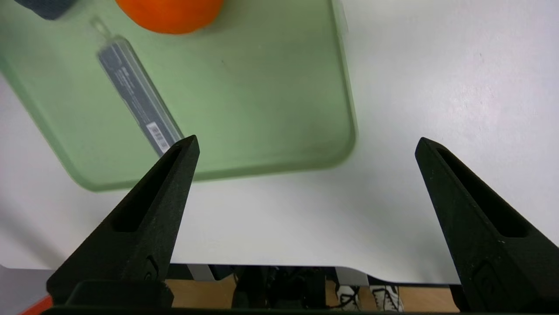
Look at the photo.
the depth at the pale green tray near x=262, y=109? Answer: roughly 27 cm
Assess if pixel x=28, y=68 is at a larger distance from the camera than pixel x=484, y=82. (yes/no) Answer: yes
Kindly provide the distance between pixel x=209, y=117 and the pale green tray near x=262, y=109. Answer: roughly 6 cm
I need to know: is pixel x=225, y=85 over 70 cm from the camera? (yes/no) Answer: no
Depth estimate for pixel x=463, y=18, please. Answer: roughly 20 cm
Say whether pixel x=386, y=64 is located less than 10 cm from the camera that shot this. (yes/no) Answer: no
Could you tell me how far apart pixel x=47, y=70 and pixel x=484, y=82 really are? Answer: roughly 44 cm
